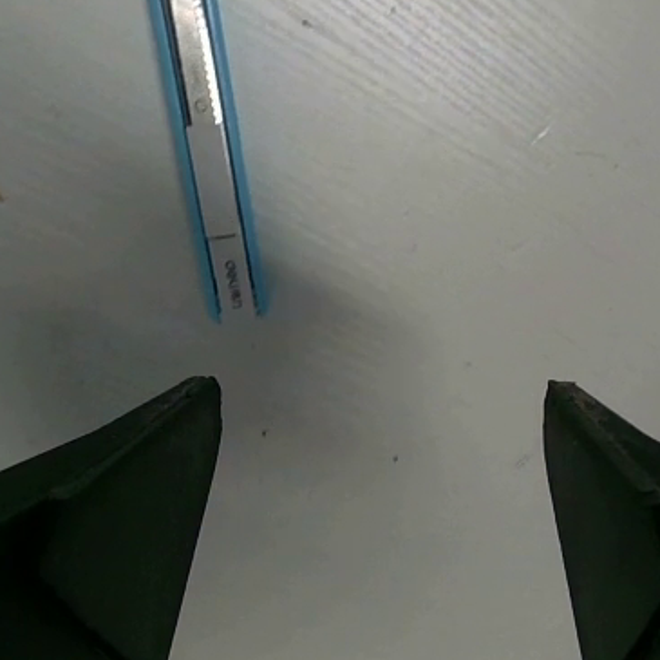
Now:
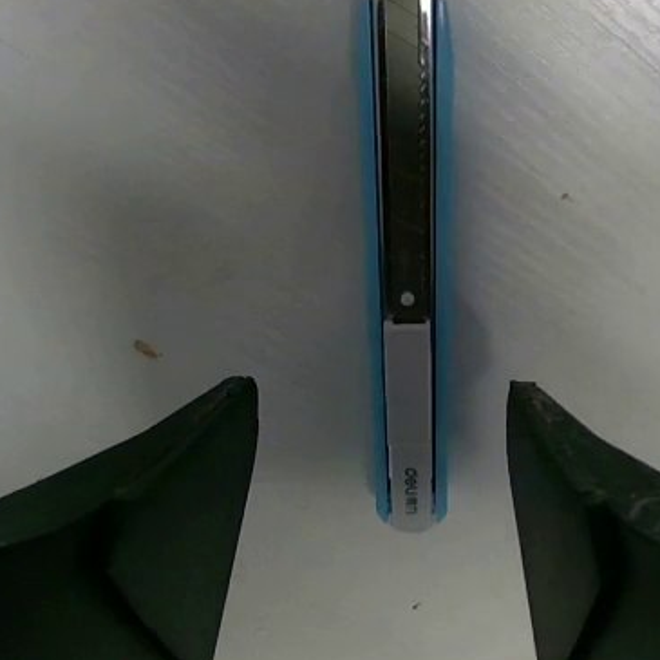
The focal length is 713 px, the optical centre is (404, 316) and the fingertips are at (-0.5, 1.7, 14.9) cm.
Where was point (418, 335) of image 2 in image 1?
[213, 129]
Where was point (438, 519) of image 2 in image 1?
[262, 313]
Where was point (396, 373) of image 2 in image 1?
[202, 169]
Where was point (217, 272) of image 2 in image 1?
[50, 114]
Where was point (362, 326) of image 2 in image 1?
[173, 148]
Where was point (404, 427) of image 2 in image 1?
[216, 220]
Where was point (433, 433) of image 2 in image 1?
[241, 224]
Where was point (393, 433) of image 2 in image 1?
[209, 227]
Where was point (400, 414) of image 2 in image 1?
[211, 208]
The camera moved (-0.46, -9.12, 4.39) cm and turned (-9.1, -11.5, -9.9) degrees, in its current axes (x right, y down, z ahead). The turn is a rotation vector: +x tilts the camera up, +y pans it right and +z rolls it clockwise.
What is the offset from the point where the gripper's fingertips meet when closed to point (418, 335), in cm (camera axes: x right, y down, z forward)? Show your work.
Same point in image 1: (213, 129)
Lens distortion: small
Without the rotation = (213, 129) rotated by (9.1, 11.5, 9.9) degrees = (399, -10)
Disparity in y = -10 - 335 = -345 px
Pixels from centre = -10 - 316 = -326 px
Depth = (focal length · move down - pixels from centre · move ahead) / disparity = (713 · (-9.12) - (-326) · 4.39) / (-345) = (-6502.56 - (-1431.14)) / (-345) = -5071.42 / (-345) = 14.7 cm
Right of the camera = (x - centre x) · depth / focal length = (418 - 404) · 14.7 / 713 = 0.3 cm
Down from the camera = (y - centre y) · depth / focal length = (335 - 316) · 14.7 / 713 = 0.4 cm
Offset = (right, down, depth) - fingertips = (0.3, 0.4, 14.7) - (-0.5, 1.7, 14.9) = (0.8, -1.3, -0.2) cm
Between the fingers? maybe
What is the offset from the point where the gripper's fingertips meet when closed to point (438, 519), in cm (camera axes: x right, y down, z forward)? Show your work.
Same point in image 1: (262, 313)
Lens distortion: small
Without the rotation = (262, 313) rotated by (9.1, 11.5, 9.9) degrees = (418, 188)
Disparity in y = 188 - 519 = -331 px
Pixels from centre = 188 - 316 = -128 px
Depth = (focal length · move down - pixels from centre · move ahead) / disparity = (713 · (-9.12) - (-128) · 4.39) / (-331) = (-6502.56 - (-561.92)) / (-331) = -5940.64 / (-331) = 17.9 cm
Right of the camera = (x - centre x) · depth / focal length = (438 - 404) · 17.9 / 713 = 0.9 cm
Down from the camera = (y - centre y) · depth / focal length = (519 - 316) · 17.9 / 713 = 5.1 cm
Offset = (right, down, depth) - fingertips = (0.9, 5.1, 17.9) - (-0.5, 1.7, 14.9) = (1.4, 3.4, 3.0) cm
Between the fingers? no
